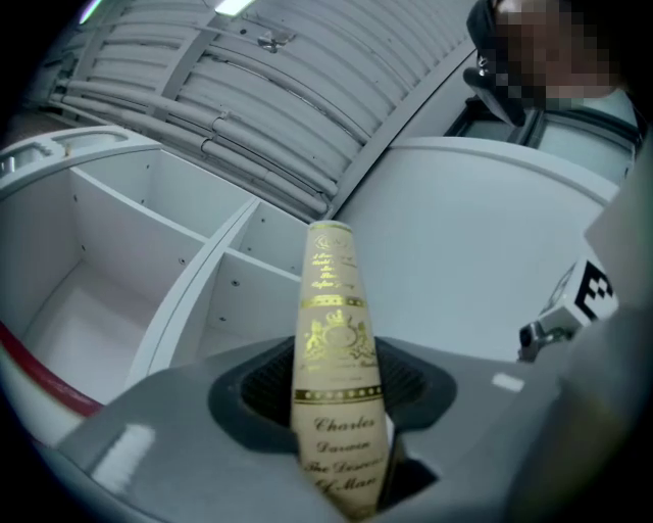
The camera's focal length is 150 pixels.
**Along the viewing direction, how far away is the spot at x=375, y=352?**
Maybe 9.8 cm.

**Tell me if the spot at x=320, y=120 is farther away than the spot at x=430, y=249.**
Yep

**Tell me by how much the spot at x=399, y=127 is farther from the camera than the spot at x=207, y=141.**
34.8 cm more distance.

